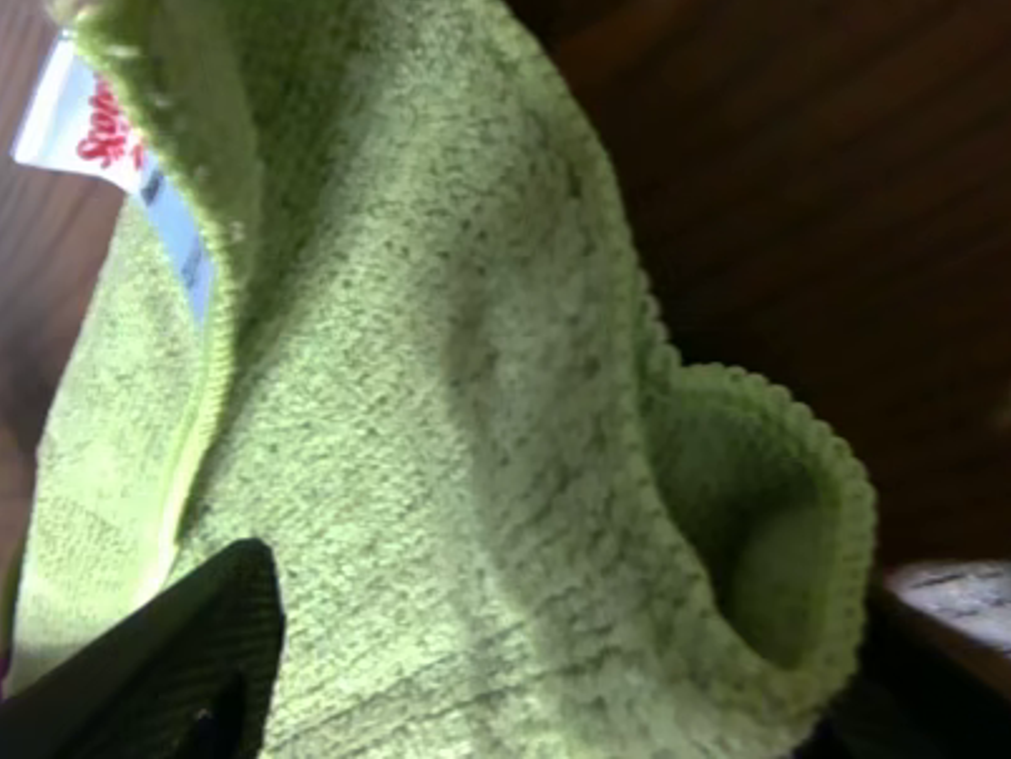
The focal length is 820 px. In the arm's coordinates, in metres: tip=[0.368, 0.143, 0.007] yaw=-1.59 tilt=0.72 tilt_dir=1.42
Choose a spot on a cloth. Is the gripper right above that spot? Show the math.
Cloth: at (557, 511)
Spot straight below the gripper: (522, 594)
Error right in the image: about 0.004 m
Error up in the image: about 0.013 m
Image right, in the arm's axes = (cos(yaw), sin(yaw)) = (cos(-1.59), sin(-1.59)) = (-0.019, -1.000)
Image up, in the arm's axes = (-sin(yaw), cos(yaw)) = (1.000, -0.019)
Move = error right * image right + error up * image up = 0.004 * (-0.019, -1.000) + 0.013 * (1.000, -0.019) = (0.013, -0.004) m
Goal = tip + move = (0.368, 0.143) + (0.013, -0.004) = (0.381, 0.139) m
Distance to move = sqrt(0.013^2 + (-0.004)^2) = 0.014 m
Lined up (within 0.02 m)? 0.014 < 0.02, so yes
